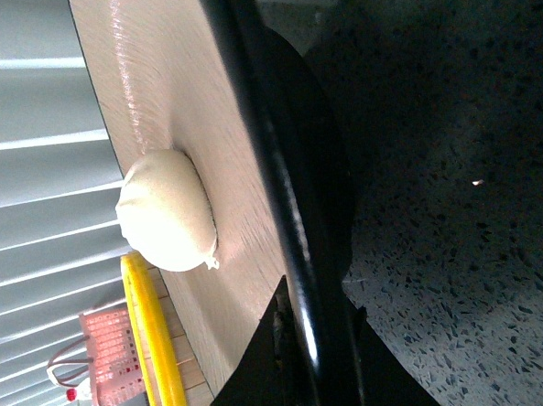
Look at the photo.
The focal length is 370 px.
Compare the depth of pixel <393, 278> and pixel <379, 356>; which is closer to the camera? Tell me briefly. Closer: pixel <379, 356>
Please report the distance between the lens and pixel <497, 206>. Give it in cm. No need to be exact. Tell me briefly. 8 centimetres from the camera.
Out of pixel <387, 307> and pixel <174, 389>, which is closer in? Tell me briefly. Pixel <387, 307>, I think.
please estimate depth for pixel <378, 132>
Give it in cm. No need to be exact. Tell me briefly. Somewhere near 11 centimetres.
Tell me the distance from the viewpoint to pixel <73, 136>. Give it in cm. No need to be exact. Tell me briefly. About 65 centimetres from the camera.
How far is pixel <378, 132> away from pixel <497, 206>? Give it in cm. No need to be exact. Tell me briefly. 4 centimetres or so.
